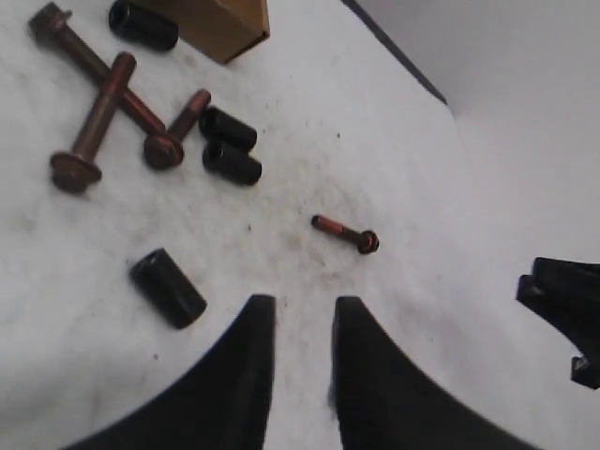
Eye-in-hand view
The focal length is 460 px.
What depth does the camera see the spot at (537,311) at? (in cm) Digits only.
31.3

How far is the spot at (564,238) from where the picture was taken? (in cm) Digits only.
70.7

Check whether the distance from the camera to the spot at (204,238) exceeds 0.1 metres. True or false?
True

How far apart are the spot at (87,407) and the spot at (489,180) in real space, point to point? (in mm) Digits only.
758

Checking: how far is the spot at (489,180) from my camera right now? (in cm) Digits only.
80.2

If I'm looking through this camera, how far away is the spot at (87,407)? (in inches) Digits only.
6.7

